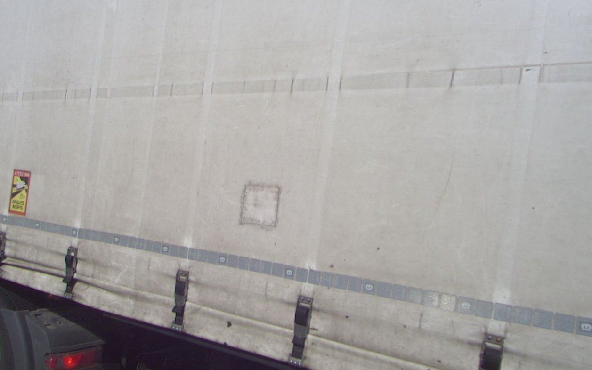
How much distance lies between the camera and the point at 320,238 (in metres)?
1.81

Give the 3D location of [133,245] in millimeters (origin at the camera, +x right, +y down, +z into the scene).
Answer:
(-772, 280, 2127)

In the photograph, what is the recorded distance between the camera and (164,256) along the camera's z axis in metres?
2.14

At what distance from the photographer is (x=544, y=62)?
1.47m

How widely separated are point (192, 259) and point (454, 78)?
124cm

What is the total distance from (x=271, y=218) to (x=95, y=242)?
3.35 feet

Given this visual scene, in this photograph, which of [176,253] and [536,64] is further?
[176,253]

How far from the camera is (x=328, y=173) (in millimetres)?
1883

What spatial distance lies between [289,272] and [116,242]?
2.93ft

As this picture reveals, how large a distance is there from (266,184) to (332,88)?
457 millimetres

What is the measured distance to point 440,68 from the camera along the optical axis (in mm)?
1601

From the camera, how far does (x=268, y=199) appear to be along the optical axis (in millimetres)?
1969

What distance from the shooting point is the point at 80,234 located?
2668mm

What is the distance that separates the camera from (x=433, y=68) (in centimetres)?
161

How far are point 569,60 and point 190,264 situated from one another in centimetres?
161

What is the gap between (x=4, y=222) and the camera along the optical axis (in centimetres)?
267

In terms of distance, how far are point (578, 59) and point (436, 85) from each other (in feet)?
1.38

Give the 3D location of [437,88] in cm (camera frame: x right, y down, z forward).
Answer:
(46, -30, 163)

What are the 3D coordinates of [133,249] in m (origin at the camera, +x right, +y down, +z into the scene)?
(-0.80, 0.30, 2.19)
